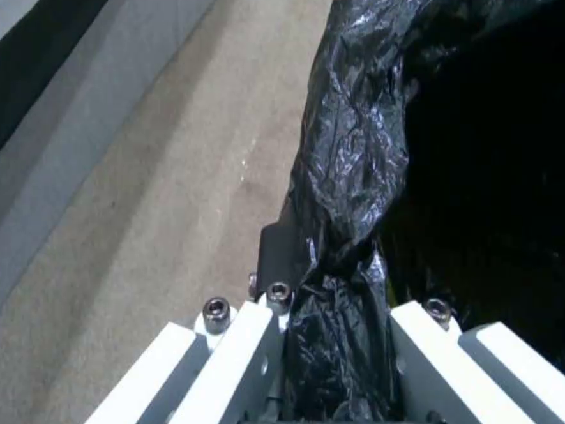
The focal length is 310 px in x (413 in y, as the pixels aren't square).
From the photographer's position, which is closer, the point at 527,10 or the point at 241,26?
the point at 527,10

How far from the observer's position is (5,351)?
1.315 feet

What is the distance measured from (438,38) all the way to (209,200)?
16.59 inches

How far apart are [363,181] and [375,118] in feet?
0.064

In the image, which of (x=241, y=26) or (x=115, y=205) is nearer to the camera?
(x=115, y=205)

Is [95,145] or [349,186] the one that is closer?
[349,186]

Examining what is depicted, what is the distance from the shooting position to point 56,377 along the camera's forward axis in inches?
15.48

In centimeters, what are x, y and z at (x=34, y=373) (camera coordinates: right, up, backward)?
(-31.9, -15.6, -39.3)

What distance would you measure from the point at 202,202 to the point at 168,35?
0.265m

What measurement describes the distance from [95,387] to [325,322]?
16.48 inches

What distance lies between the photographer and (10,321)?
416 mm

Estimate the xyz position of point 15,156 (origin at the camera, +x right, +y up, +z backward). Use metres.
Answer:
(-0.327, 0.051, -0.375)

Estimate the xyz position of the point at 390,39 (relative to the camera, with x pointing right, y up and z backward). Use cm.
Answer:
(3.9, 4.7, -11.5)

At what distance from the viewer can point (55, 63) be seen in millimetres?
322

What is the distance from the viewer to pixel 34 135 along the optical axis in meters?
0.390

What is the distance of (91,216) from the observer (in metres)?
0.482

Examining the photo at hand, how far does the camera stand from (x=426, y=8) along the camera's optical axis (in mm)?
119

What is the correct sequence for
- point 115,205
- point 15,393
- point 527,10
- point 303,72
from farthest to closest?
point 303,72 > point 115,205 > point 15,393 > point 527,10

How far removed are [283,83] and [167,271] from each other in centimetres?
34.8

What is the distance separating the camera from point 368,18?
0.385 feet

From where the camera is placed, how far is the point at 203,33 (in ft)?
2.164

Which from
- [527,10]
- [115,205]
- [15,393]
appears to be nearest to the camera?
[527,10]
